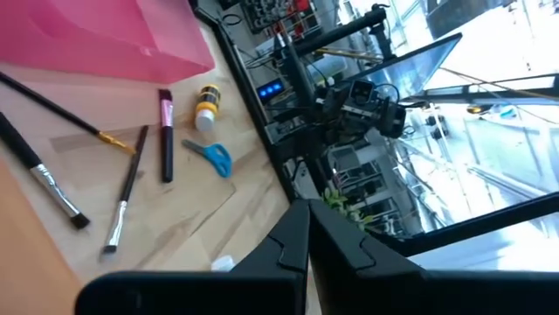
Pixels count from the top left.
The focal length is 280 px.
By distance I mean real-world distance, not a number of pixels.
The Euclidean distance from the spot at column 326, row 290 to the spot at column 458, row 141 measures 170.9 in.
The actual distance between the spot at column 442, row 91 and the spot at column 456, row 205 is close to 58.8 in.
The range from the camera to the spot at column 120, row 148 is 10.4 in.
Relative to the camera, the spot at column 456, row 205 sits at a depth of 145.2 in.
